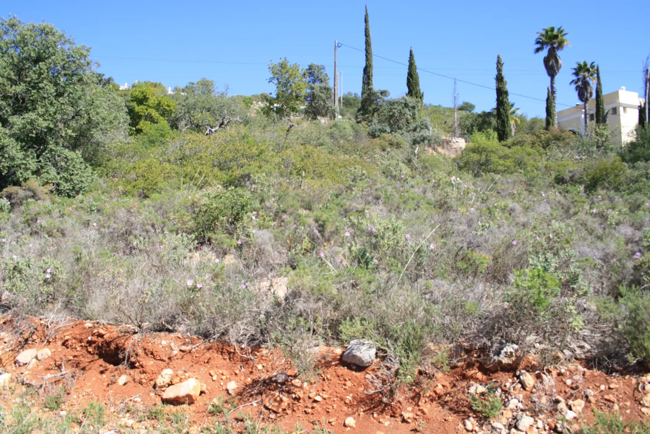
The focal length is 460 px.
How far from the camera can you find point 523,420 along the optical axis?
295 centimetres

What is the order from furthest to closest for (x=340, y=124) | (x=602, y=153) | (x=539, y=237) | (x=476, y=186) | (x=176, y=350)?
(x=340, y=124) → (x=602, y=153) → (x=476, y=186) → (x=539, y=237) → (x=176, y=350)

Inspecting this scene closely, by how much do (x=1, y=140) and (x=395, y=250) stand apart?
1048 centimetres

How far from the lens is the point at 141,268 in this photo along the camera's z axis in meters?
5.18

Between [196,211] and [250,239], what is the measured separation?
1679 mm

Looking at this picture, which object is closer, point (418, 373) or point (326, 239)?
point (418, 373)

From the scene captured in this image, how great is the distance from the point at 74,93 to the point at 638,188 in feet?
46.1

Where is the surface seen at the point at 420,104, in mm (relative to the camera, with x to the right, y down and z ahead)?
(6177, -7248, 29953)

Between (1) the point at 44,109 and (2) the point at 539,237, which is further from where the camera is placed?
(1) the point at 44,109

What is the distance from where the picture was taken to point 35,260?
5309 mm

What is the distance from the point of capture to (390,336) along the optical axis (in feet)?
12.2

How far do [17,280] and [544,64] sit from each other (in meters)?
36.0

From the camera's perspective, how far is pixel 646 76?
29.0m

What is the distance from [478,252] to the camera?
5691 mm

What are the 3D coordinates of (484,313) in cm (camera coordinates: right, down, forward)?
(132, 79, 383)

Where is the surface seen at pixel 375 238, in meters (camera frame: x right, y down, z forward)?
(0.60, 0.25, 5.43)

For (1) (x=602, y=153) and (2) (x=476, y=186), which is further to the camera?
(1) (x=602, y=153)

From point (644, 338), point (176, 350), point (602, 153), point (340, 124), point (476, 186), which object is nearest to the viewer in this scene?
point (644, 338)

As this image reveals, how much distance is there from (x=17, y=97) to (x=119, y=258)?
866 cm

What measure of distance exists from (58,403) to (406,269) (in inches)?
133

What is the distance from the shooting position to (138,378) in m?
3.83

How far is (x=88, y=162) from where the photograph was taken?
1327 cm

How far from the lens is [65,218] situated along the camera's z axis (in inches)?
298
